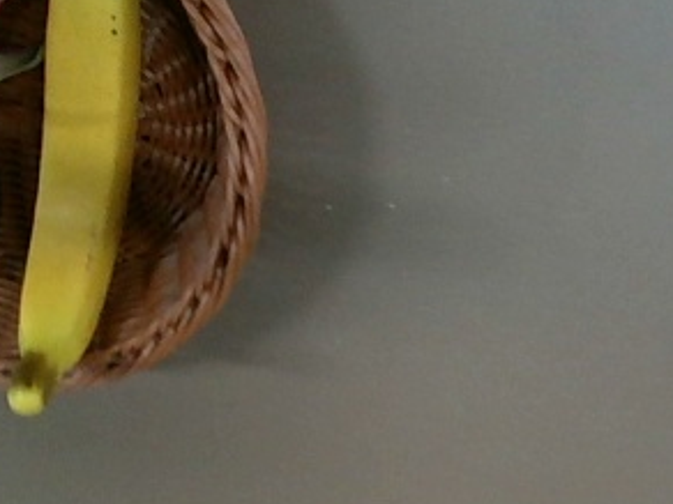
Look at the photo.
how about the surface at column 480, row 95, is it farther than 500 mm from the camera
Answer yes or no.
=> no
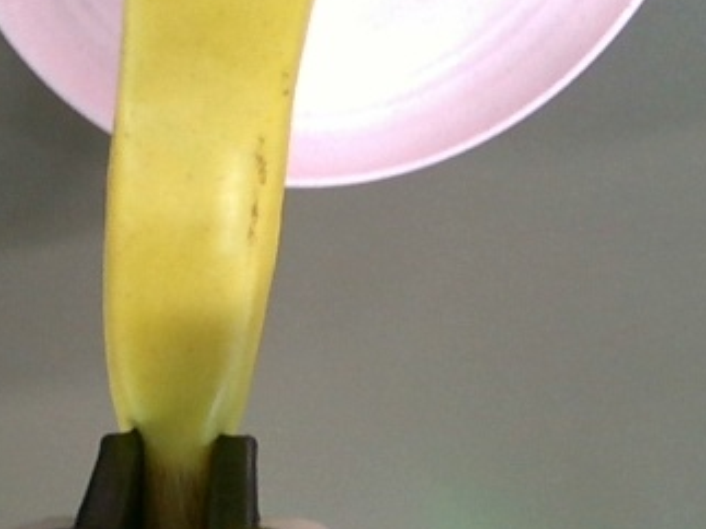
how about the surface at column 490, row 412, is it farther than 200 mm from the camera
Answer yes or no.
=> yes
